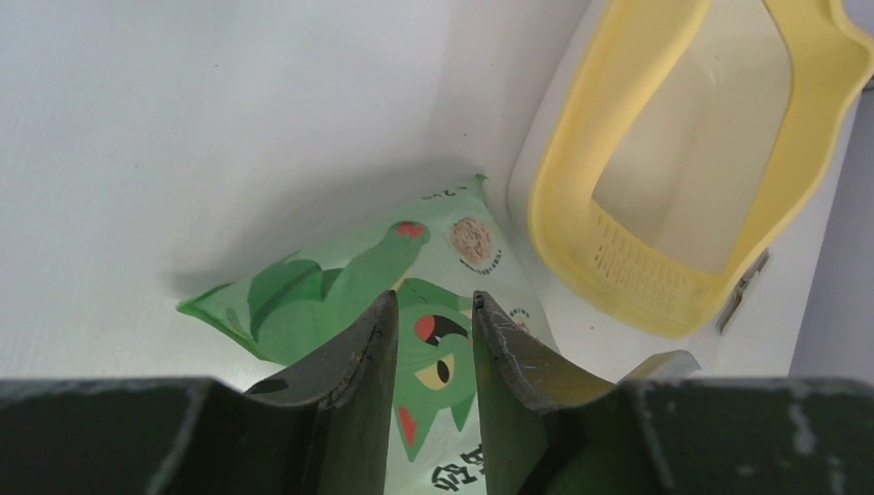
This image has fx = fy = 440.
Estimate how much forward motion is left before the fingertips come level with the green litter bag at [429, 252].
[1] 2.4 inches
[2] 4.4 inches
2
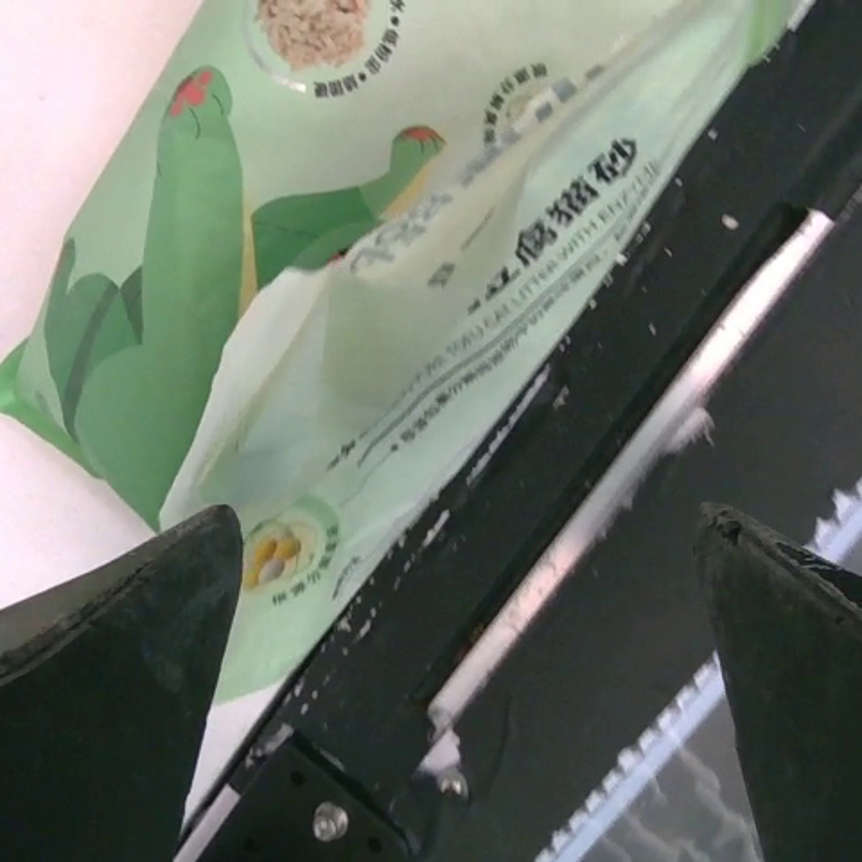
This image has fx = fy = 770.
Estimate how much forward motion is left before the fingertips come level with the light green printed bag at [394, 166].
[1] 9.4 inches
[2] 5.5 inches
2
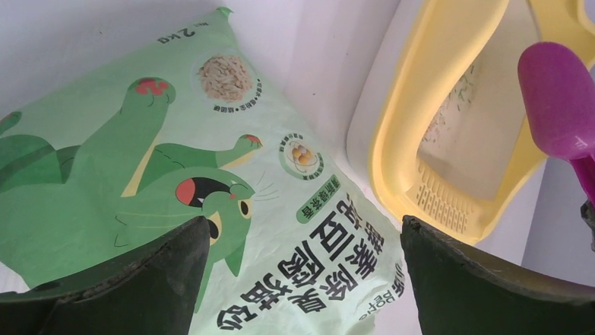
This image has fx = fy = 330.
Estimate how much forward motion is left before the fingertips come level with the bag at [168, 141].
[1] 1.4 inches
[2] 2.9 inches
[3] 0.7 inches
2
